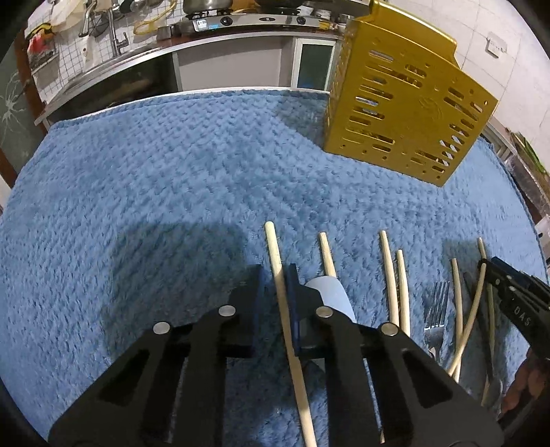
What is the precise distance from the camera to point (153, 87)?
26.94 inches

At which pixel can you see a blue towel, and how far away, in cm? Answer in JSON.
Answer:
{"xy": [171, 179], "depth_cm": 16.4}

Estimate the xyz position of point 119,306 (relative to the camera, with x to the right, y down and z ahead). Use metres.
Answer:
(-0.104, 0.058, 0.105)

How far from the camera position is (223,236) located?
0.459 ft

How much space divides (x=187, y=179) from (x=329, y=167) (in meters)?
0.126

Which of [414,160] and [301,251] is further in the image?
[414,160]

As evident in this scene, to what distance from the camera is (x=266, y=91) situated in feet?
0.831

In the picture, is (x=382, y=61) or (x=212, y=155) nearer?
(x=382, y=61)

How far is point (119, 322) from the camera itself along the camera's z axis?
9.9cm

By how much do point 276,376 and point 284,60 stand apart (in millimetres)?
1239

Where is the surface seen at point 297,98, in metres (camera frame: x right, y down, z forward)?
(0.031, -0.165, 0.256)

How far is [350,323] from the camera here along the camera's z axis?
70mm

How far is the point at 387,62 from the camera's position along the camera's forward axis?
10.9 cm

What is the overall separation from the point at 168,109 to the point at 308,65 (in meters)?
1.076

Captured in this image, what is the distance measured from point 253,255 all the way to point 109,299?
0.109 metres

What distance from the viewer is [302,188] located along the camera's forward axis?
0.167 metres

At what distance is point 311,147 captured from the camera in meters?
0.199

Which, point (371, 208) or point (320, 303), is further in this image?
point (371, 208)
